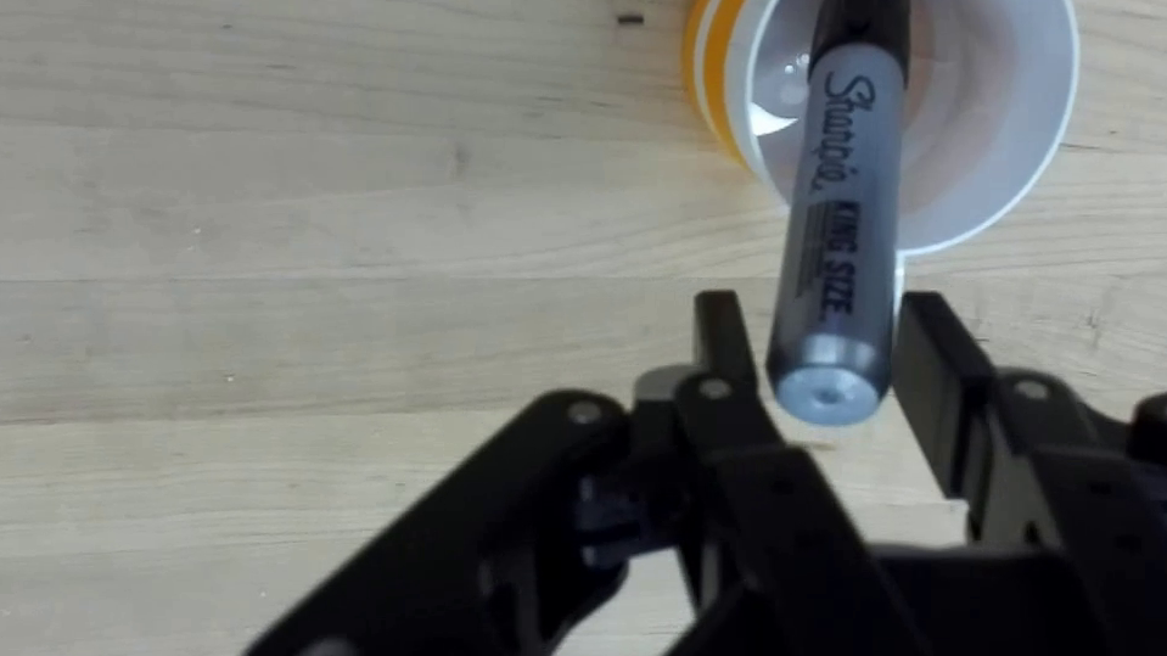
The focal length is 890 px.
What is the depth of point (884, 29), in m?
0.20
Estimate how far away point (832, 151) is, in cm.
17.4
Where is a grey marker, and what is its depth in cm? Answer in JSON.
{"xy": [829, 351], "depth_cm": 14.3}
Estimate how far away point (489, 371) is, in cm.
27.0
